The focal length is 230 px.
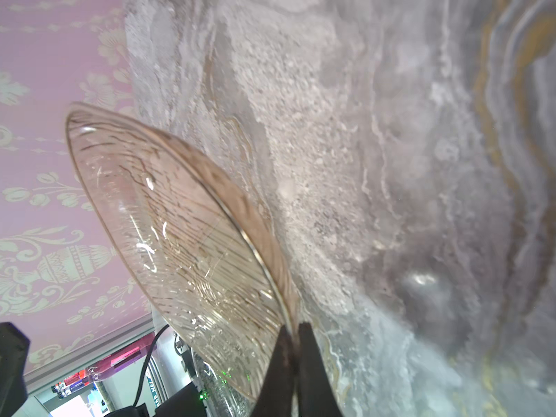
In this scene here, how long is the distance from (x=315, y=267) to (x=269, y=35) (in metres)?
0.106

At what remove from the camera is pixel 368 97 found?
78 mm

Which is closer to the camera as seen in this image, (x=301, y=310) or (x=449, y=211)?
(x=449, y=211)

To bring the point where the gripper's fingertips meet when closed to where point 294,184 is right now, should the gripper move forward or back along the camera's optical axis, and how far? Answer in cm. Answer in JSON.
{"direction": "forward", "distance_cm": 2.2}

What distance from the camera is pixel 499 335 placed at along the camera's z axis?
0.216ft

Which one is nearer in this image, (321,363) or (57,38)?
(321,363)

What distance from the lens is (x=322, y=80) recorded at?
0.298 feet

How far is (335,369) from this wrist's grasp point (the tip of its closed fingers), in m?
0.053

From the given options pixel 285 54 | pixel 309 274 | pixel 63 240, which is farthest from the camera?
pixel 63 240

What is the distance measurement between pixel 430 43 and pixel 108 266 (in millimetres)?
599

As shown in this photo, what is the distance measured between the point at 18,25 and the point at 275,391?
16.31 inches

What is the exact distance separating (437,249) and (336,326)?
0.066 metres

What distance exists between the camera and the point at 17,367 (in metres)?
0.128

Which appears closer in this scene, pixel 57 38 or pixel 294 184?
pixel 294 184

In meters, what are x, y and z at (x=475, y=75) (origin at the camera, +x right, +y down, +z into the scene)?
(0.051, -0.032, 0.056)

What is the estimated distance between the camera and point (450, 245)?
0.230 feet

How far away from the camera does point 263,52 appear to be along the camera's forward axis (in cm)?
11.2

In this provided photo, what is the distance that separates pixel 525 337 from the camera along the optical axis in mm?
61

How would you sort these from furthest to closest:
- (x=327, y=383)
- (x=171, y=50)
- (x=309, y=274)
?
(x=171, y=50) > (x=309, y=274) > (x=327, y=383)

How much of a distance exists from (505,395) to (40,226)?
1.762 ft

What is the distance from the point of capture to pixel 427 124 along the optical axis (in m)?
0.067

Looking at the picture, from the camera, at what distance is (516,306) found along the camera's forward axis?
6.1 centimetres

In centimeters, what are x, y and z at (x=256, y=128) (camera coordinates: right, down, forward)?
(-1.1, -4.1, 13.0)

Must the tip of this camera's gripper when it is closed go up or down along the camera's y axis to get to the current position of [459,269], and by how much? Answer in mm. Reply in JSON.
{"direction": "up", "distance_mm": 30}

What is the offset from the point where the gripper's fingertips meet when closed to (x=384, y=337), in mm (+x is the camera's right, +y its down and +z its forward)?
(40, 2, 2)

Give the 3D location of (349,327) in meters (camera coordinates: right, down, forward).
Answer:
(0.035, 0.053, 0.112)

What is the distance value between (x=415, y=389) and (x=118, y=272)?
22.98 inches
